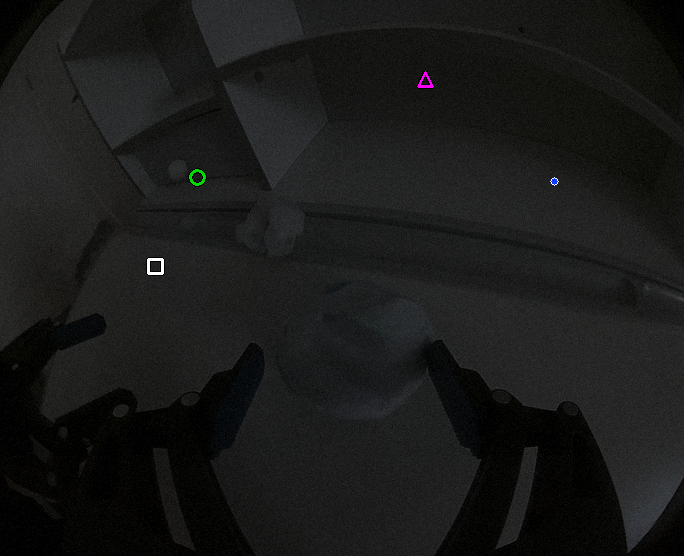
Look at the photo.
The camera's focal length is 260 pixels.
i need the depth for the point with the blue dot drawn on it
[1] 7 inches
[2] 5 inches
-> 1
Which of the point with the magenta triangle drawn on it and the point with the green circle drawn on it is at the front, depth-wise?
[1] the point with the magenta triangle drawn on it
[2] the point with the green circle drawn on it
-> 1
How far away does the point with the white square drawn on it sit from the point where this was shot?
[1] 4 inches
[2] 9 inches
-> 2
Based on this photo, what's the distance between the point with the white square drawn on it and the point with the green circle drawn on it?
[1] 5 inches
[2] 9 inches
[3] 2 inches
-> 1
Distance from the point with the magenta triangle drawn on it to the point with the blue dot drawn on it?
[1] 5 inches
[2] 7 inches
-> 2
